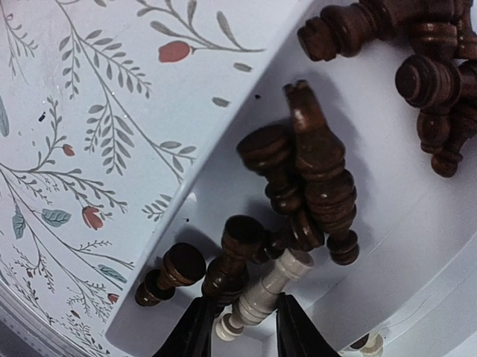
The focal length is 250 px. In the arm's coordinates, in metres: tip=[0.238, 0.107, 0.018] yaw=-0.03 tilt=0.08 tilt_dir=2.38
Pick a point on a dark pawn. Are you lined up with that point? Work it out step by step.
Dark pawn: pixel (182, 269)
Where the gripper would land: (242, 306)
Error right in the picture ≈ -0.023 m
Error up in the picture ≈ 0.018 m
Picture right, in the arm's axes = (cos(yaw), sin(yaw)) = (cos(-0.03), sin(-0.03)) = (1.000, -0.030)
Picture up, in the arm's axes = (-sin(yaw), cos(yaw)) = (0.030, 1.000)
Move = error right * picture right + error up * picture up = -0.023 * (1.000, -0.030) + 0.018 * (0.030, 1.000) = (-0.022, 0.019) m
Target = tip + move = (0.238, 0.107) + (-0.022, 0.019) = (0.216, 0.126) m
Distance to move = sqrt((-0.022)^2 + 0.019^2) = 0.029 m
Lined up (within 0.02 m)? 0.029 >= 0.02, so no
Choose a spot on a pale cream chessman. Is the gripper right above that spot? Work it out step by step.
Pale cream chessman: pixel (256, 304)
Where the gripper would land: (242, 306)
Error right in the picture ≈ 0.005 m
Error up in the picture ≈ 0.005 m
Picture right, in the arm's axes = (cos(yaw), sin(yaw)) = (cos(-0.03), sin(-0.03)) = (1.000, -0.030)
Picture up, in the arm's axes = (-sin(yaw), cos(yaw)) = (0.030, 1.000)
Move = error right * picture right + error up * picture up = 0.005 * (1.000, -0.030) + 0.005 * (0.030, 1.000) = (0.005, 0.005) m
Target = tip + move = (0.238, 0.107) + (0.005, 0.005) = (0.243, 0.112) m
Distance to move = sqrt(0.005^2 + 0.005^2) = 0.007 m
Lined up (within 0.02 m)? 0.007 < 0.02, so yes
